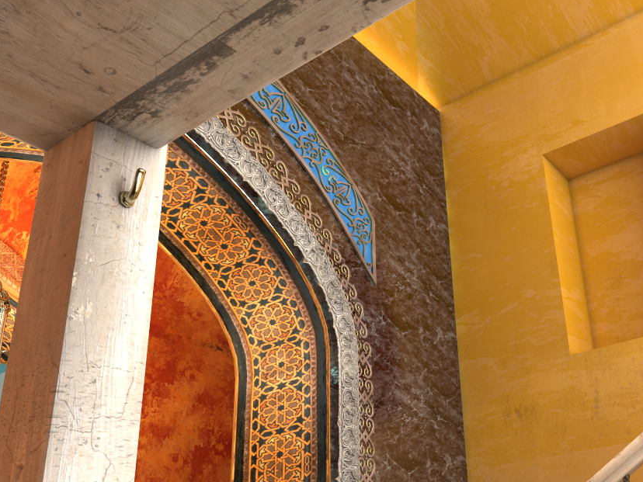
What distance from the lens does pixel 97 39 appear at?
174cm

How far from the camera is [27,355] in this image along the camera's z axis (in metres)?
1.82

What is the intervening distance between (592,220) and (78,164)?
649cm

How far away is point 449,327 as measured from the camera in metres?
7.15

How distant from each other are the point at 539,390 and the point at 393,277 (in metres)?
1.88

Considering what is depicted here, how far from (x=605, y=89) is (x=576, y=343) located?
2.82m

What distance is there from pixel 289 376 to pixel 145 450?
9.16 feet

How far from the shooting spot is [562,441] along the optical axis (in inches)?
233

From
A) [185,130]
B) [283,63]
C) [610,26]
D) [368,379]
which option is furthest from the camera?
[610,26]

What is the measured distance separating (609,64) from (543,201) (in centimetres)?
169

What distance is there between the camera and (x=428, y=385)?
21.4 ft

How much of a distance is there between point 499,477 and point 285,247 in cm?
314

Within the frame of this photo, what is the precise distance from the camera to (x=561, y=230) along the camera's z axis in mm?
6995

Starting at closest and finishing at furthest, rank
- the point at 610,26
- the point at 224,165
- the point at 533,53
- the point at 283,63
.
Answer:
the point at 283,63 < the point at 224,165 < the point at 610,26 < the point at 533,53

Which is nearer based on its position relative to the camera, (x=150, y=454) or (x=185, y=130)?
(x=185, y=130)

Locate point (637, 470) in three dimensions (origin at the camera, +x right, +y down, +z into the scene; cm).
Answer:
(280, 205, 532)

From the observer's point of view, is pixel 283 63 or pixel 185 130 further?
pixel 185 130

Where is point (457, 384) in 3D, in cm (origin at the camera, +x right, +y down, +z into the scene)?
(146, 154, 692)

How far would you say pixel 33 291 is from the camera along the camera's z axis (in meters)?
1.91

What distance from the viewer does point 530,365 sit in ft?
21.1

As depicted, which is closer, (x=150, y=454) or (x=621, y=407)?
(x=621, y=407)

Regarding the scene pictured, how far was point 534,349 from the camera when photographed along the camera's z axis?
21.2ft

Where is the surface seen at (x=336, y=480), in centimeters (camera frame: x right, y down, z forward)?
(13, 188, 519)
